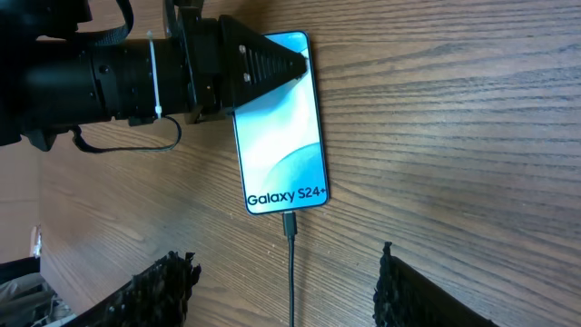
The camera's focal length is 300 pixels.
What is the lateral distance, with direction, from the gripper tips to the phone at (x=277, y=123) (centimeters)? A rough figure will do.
left: 1 centimeter
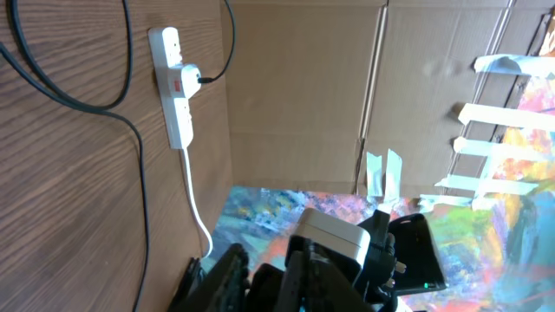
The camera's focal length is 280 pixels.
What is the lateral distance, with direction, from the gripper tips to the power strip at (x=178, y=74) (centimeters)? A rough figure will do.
left: 16 centimeters
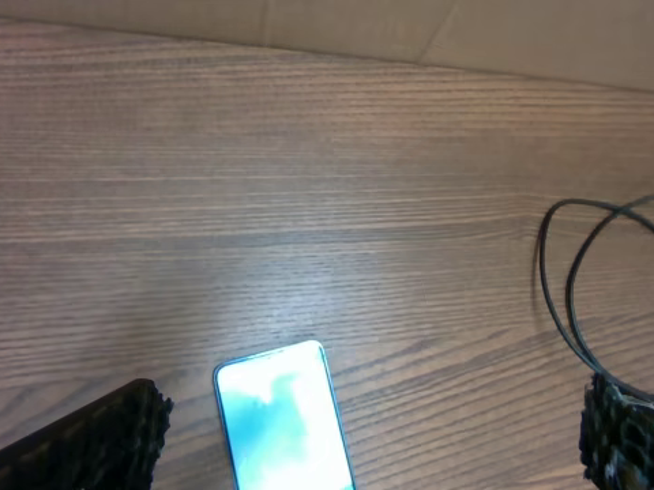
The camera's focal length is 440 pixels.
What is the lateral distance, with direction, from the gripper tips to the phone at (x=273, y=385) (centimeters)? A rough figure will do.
left: 7 centimeters
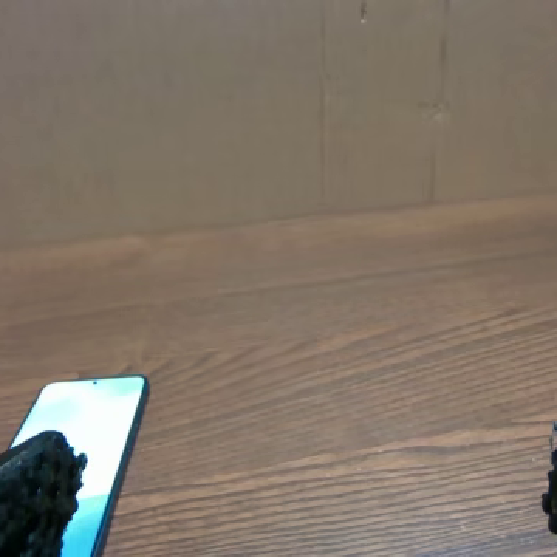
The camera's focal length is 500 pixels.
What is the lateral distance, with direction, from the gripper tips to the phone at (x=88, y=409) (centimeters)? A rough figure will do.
left: 15 centimeters
